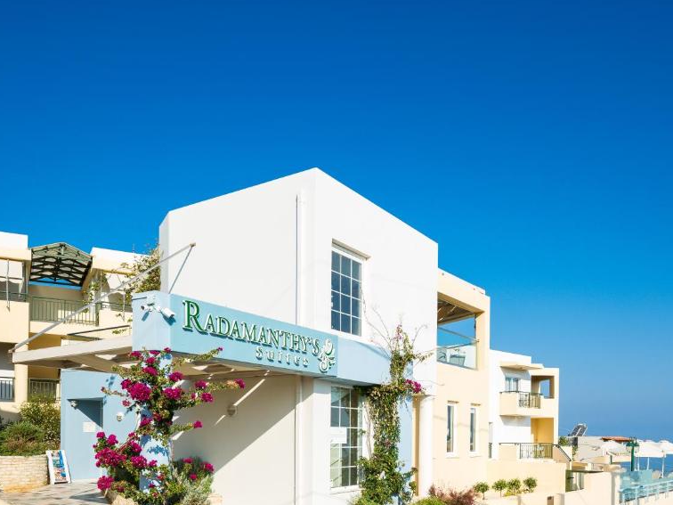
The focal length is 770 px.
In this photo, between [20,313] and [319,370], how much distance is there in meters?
17.6

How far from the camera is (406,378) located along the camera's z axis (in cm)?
1815

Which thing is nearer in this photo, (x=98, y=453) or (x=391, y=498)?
(x=98, y=453)

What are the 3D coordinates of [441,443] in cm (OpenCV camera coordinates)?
(298, 545, 2185)

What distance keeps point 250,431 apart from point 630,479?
16.1 metres

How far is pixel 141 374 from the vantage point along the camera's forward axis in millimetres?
11681

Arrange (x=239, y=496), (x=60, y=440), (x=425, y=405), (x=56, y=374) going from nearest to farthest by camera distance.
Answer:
(x=239, y=496) → (x=425, y=405) → (x=60, y=440) → (x=56, y=374)

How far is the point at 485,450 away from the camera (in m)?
25.2

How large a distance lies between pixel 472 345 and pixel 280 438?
10667 mm

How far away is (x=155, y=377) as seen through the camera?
11688 mm

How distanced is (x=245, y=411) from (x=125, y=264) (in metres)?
14.3

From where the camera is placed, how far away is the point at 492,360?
43.7m

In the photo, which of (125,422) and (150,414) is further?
(125,422)

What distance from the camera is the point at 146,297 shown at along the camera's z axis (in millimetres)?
11742

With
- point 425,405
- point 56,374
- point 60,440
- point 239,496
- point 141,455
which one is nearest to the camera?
point 141,455

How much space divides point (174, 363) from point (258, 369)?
2.71 metres

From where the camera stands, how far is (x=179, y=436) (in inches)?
664

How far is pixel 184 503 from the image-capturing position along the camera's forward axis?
39.7ft

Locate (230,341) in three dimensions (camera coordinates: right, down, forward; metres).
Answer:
(-1.79, 1.50, 12.96)

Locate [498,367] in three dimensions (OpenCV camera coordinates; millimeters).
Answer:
(9325, 6596, 43935)

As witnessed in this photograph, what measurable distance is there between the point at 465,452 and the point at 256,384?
10.3 metres

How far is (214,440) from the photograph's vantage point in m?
16.1

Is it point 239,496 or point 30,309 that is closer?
point 239,496
